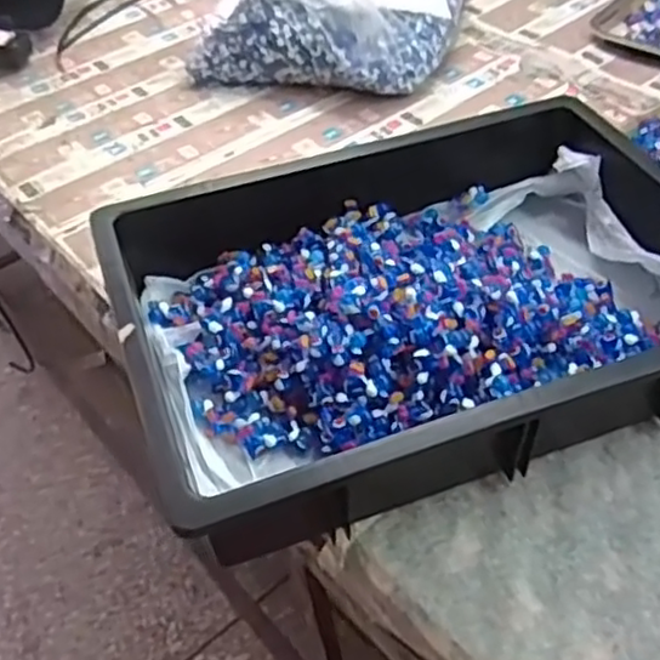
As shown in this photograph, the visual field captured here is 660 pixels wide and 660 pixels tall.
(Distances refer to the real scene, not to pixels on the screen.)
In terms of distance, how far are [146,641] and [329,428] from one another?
0.902 m

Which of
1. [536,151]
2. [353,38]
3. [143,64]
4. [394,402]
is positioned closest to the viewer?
[394,402]

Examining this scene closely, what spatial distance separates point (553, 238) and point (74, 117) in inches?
22.66

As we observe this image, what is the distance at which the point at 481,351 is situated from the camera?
55.8 cm

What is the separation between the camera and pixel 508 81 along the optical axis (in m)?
0.926

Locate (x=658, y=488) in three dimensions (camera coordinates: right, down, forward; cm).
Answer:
(22.4, 10.8, 53.0)

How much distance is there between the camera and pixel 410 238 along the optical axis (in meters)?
0.702

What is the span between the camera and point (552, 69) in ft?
3.083

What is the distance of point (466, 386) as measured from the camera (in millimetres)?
548

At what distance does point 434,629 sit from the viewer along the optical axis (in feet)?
1.537

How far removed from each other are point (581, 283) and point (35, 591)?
3.664ft

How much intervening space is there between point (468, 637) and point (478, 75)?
27.55 inches

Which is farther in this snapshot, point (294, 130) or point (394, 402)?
point (294, 130)

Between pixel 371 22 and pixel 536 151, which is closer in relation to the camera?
pixel 536 151

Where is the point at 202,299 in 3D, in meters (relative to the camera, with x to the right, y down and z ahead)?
(-0.106, -0.026, 0.637)

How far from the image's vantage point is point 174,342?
59.9 cm

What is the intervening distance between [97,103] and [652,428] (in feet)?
2.390

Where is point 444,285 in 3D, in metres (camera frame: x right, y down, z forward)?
(0.084, -0.032, 0.566)

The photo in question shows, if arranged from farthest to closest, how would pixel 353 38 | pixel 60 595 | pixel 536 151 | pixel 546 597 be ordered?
pixel 60 595 → pixel 353 38 → pixel 536 151 → pixel 546 597

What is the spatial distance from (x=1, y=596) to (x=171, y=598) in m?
0.305

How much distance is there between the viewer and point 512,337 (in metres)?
0.554

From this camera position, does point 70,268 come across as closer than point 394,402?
No

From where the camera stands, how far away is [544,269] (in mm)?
665
